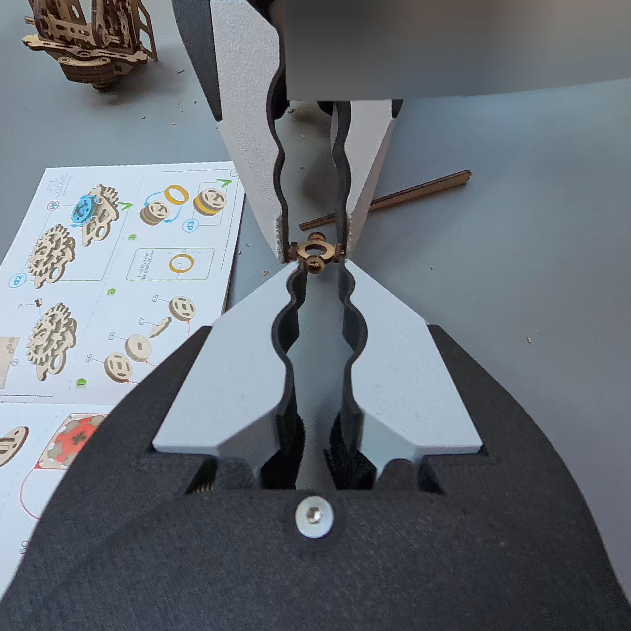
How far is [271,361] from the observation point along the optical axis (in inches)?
3.33

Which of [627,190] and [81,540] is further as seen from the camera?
[627,190]

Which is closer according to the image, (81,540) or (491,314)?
(81,540)

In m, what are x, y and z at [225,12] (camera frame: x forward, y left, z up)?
(0.113, 0.034, 0.113)

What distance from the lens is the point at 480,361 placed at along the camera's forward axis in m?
0.15

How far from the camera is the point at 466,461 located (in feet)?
0.21

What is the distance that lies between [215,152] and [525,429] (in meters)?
0.23

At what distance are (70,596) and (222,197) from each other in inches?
7.54

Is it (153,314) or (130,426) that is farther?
(153,314)

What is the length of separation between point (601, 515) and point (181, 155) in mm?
291

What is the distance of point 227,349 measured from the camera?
88 millimetres

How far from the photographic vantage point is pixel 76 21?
20.5 cm

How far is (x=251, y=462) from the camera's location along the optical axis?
0.242ft

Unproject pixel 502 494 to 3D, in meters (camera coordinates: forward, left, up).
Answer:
(0.058, -0.032, -0.031)

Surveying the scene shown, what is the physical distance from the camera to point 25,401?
0.17 meters

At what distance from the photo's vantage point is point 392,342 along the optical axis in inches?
3.51

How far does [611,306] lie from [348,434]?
16.2 cm

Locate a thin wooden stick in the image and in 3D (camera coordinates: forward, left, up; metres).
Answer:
[389,198], at (0.182, -0.043, 0.069)

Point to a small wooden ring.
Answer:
[316, 250]

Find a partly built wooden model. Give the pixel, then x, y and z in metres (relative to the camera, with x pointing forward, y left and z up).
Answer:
(74, 29), at (0.203, 0.158, 0.188)
